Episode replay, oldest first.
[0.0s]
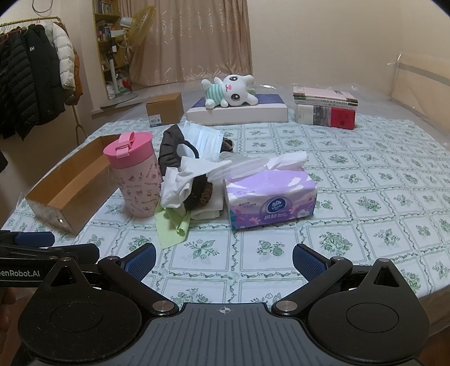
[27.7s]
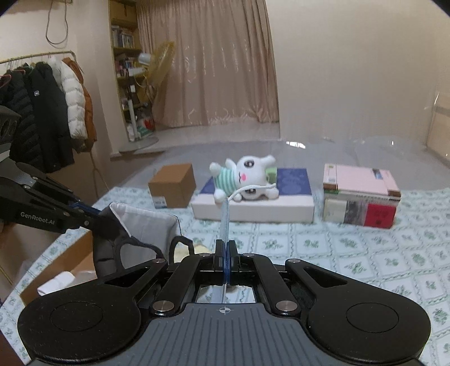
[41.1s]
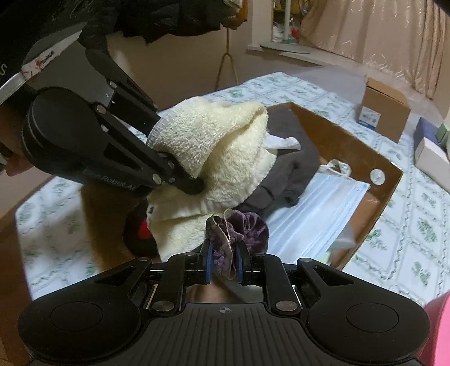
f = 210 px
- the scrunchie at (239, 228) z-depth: 5.7 inches
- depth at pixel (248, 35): 50.0 inches
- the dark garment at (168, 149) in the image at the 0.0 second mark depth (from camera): 15.3 inches
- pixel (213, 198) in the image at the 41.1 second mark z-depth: 6.6 inches
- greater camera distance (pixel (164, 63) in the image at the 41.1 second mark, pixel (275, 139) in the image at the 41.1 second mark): Pixel (164, 63) in the image at the 41.1 second mark
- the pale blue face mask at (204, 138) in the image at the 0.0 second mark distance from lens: 18.2 inches
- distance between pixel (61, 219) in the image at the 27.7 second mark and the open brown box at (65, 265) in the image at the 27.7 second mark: 18.6 inches
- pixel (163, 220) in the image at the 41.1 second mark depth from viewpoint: 7.0 inches
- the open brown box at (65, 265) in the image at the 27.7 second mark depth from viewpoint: 17.6 inches
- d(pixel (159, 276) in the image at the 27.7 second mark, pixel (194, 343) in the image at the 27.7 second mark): 1.7 inches
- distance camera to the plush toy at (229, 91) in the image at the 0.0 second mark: 26.1 inches
